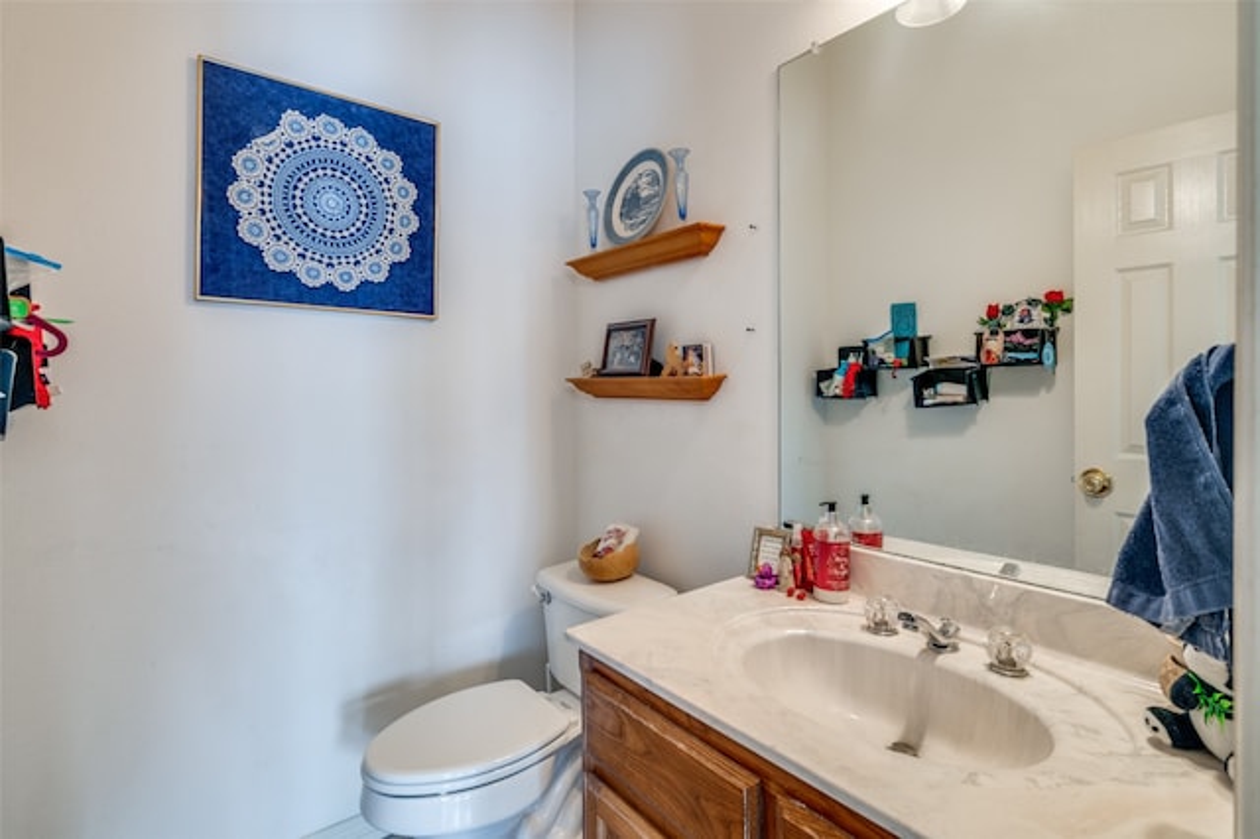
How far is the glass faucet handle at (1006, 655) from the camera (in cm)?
85.2
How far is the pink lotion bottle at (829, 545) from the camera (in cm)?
114.6
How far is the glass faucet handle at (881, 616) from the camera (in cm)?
101.5
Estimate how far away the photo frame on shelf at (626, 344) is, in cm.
167.5
